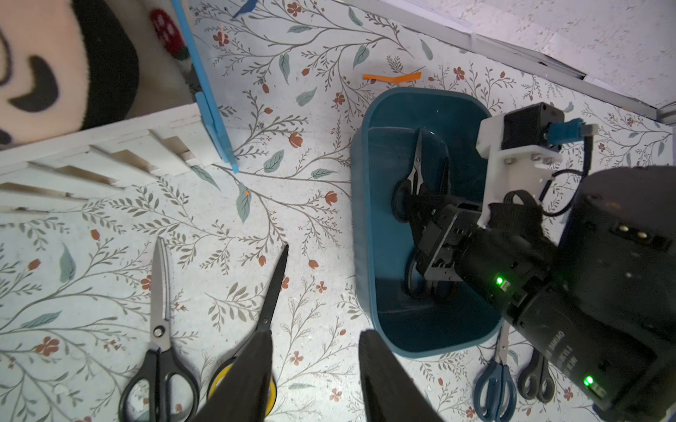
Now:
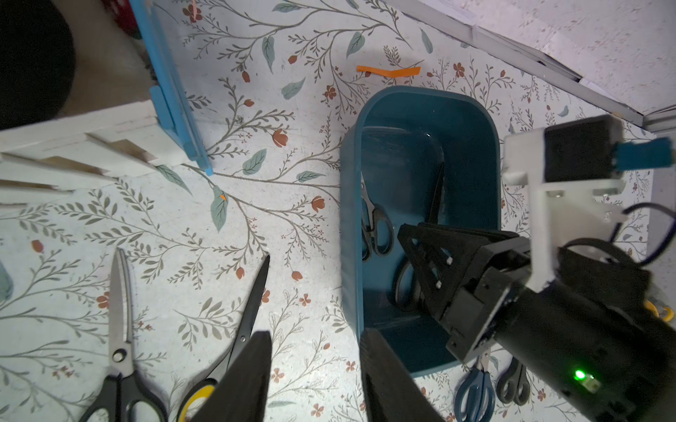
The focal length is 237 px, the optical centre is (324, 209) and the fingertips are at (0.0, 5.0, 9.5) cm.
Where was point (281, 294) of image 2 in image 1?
[299, 281]
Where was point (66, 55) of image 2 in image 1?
[133, 71]
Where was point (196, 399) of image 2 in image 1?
[222, 377]
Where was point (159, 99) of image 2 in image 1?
[202, 101]
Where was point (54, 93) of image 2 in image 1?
[124, 101]
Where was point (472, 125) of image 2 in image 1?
[472, 121]
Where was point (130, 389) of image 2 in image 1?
[167, 363]
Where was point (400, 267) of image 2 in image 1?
[411, 257]
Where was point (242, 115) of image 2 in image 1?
[262, 121]
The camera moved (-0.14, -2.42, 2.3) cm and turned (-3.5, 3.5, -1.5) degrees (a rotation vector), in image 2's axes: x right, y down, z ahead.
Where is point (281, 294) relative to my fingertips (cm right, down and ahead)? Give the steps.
In image 1: (299, 281)
Lens distortion: small
Corrected for the turn = (299, 281) rotated by (3.5, -3.5, 1.5) degrees = (283, 265)
Parallax in y = 265 - 294 = -29 px
Pixels from centre = 265 - 209 = 56 px
Depth = (focal length × move down - pixels from centre × move ahead) / parallax = (237 × (-2.42) - 56 × 2.3) / (-29) = (-573.54 - 128.8) / (-29) = -702.34 / (-29) = 24.2 cm
Right of the camera ≈ -4.4 cm
Down from the camera ≈ 8.2 cm
Offset = (right, down, depth) - fingertips = (-4.4, 8.2, 24.2) - (0.0, 5.0, 9.5) = (-4.4, 3.2, 14.7) cm
Would the fingertips close on that exact spot? no
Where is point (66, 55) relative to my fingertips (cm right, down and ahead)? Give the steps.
In image 1: (133, 71)
Lens distortion: small
Corrected for the turn = (133, 71) rotated by (3.5, -3.5, 1.5) degrees = (103, 37)
Parallax in x = 103 - 66 = 37 px
Pixels from centre = 103 - 324 = -221 px
Depth = (focal length × move right - pixels from centre × move ahead) / parallax = (237 × (-0.14) - (-221) × 2.3) / 37 = (-33.18 - (-508.3)) / 37 = 475.12 / 37 = 12.8 cm
Right of the camera ≈ -14.0 cm
Down from the camera ≈ -7.9 cm
Offset = (right, down, depth) - fingertips = (-14.0, -7.9, 12.8) - (0.0, 5.0, 9.5) = (-14.0, -12.9, 3.3) cm
Would the fingertips close on that exact spot? no
